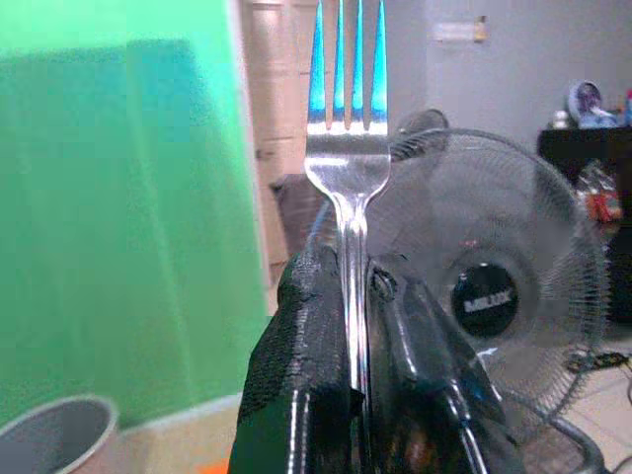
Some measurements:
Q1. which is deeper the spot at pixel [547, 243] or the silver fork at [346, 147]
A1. the spot at pixel [547, 243]

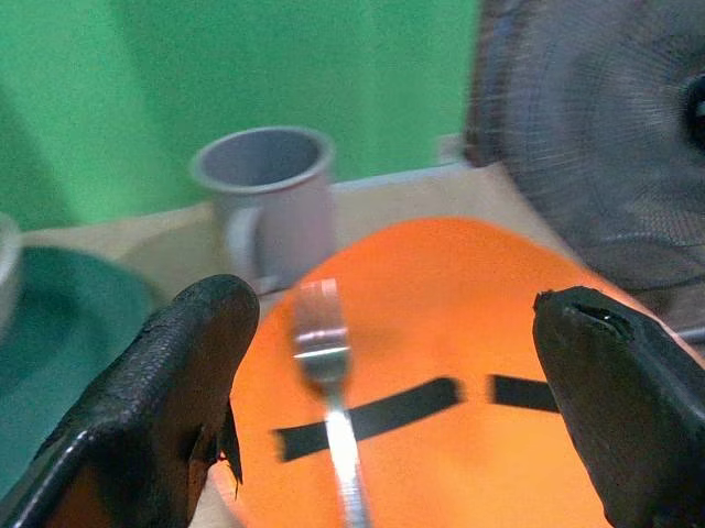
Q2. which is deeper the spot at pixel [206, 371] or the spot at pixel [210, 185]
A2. the spot at pixel [210, 185]

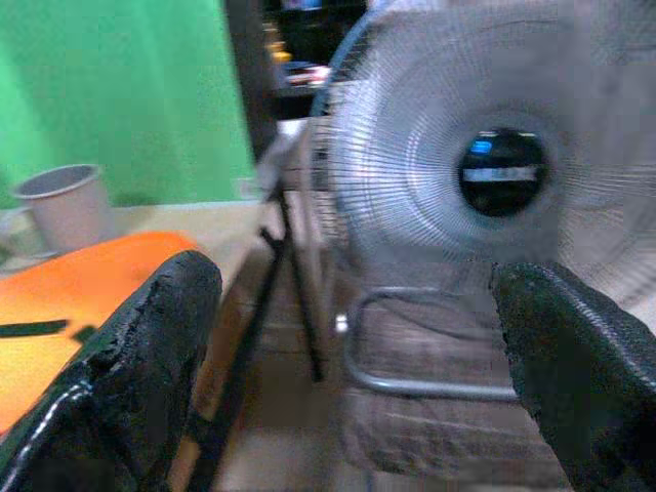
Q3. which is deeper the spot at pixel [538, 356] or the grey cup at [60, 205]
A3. the grey cup at [60, 205]

